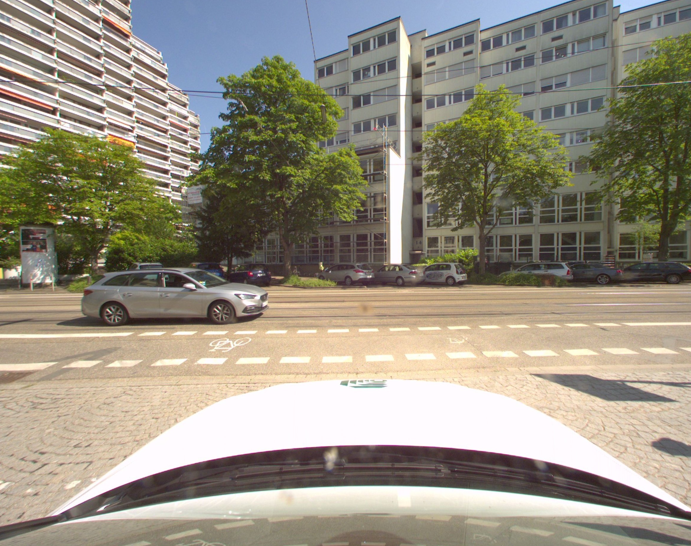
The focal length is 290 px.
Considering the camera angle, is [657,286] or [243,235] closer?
[657,286]

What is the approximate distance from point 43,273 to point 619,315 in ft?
97.1

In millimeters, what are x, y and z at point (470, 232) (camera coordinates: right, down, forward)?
(13052, -4119, 29177)

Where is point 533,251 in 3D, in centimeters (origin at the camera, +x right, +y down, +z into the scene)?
(1904, -212, 2810)

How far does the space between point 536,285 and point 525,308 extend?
9.67 metres

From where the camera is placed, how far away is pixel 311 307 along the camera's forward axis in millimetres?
9803

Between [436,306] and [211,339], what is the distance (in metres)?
6.83

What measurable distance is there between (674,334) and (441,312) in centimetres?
481

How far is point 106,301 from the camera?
7.58 m

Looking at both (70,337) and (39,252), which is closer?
(70,337)

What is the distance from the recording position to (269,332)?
6759 mm

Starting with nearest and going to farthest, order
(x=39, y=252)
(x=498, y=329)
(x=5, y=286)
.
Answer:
1. (x=498, y=329)
2. (x=39, y=252)
3. (x=5, y=286)

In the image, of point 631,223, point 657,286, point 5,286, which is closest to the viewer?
point 657,286

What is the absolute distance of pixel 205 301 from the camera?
7.58 metres

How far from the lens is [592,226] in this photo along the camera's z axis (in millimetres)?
25726

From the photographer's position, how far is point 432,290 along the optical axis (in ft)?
48.4

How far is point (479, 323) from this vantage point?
275 inches

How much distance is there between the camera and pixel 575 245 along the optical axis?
26.5 m

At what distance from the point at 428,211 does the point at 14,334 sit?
31.8m

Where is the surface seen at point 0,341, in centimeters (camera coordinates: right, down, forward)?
(-729, 143, 651)

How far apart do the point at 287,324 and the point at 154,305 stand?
3401 millimetres

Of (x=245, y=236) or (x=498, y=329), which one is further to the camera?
(x=245, y=236)

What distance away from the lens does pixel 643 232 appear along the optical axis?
2477 cm
